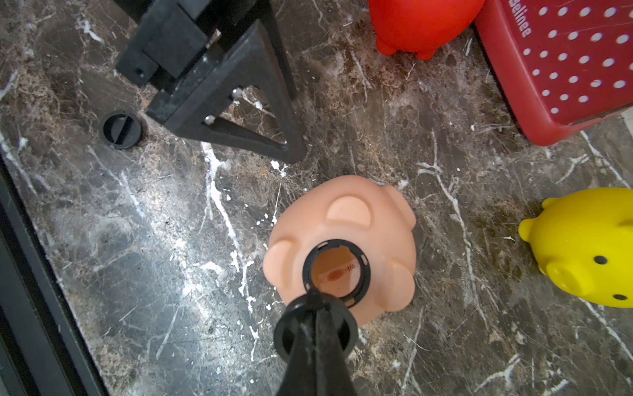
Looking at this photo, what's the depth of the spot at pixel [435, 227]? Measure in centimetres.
26.1 centimeters
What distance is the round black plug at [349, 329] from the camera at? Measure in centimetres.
9.0 centimeters
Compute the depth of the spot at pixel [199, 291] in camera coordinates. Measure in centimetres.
21.5 centimeters
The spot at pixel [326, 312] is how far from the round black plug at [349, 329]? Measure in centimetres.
1.2 centimeters
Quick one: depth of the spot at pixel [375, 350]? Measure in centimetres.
23.6 centimeters
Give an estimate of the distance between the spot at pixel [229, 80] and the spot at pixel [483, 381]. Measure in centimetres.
37.0 centimeters
